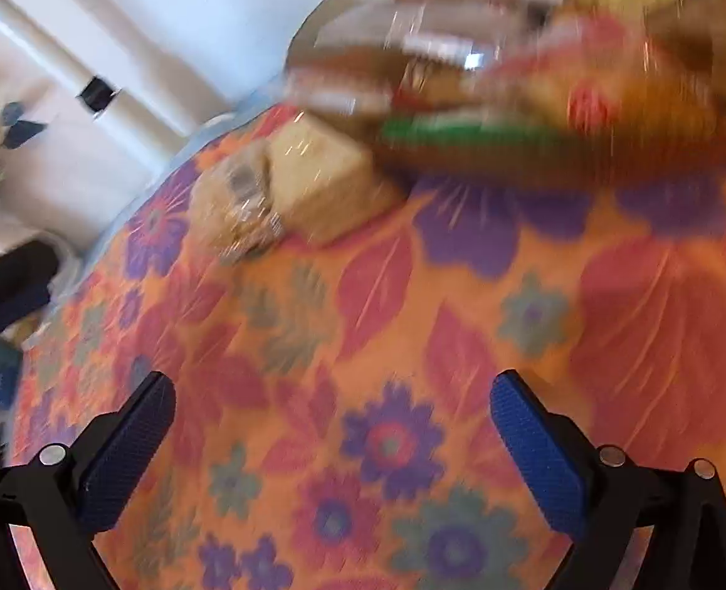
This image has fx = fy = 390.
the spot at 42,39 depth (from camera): 195 millimeters
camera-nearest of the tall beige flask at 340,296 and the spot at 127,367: not in the image
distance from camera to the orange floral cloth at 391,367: 145 millimeters
